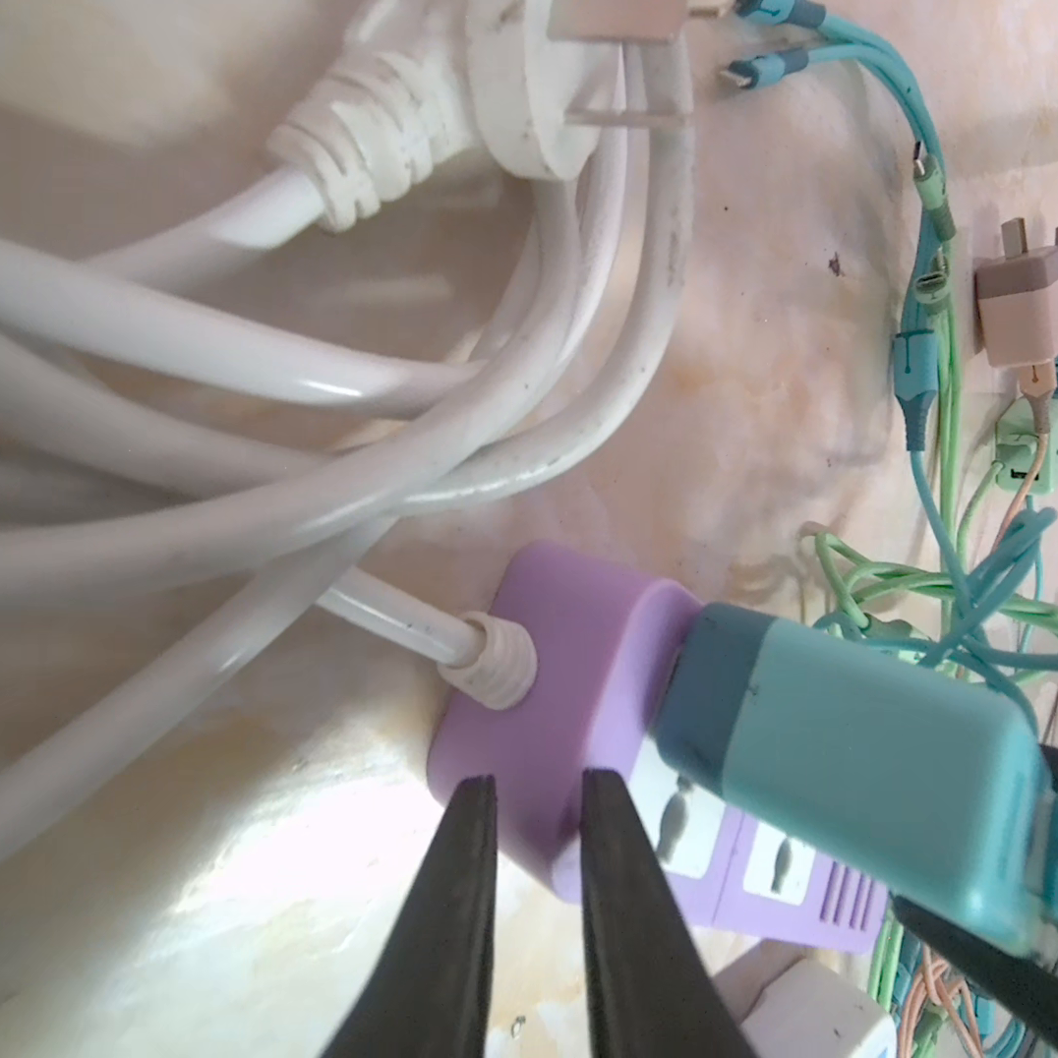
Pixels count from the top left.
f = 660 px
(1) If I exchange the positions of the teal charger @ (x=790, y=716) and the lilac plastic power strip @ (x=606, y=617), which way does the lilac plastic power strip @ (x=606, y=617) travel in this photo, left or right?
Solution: Right.
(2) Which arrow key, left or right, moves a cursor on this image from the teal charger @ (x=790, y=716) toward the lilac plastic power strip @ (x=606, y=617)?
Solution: Left.
